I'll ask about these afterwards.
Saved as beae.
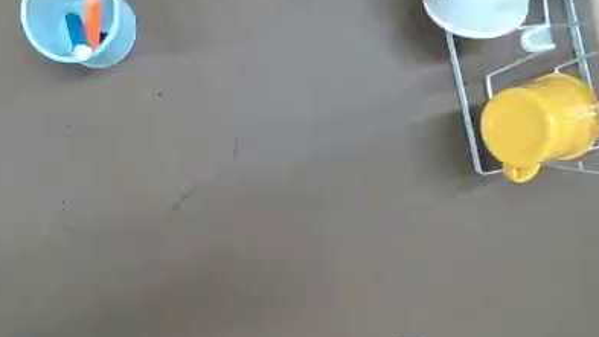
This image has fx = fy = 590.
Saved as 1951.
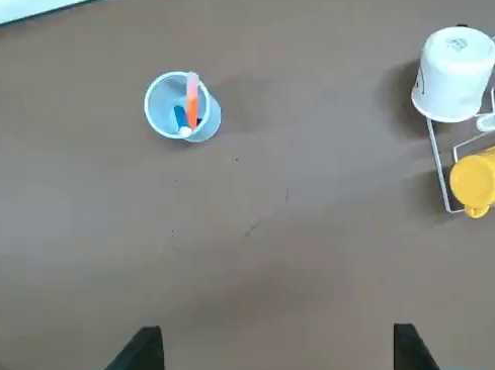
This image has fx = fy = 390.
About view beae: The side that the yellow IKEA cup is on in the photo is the right.
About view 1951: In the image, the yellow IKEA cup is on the right.
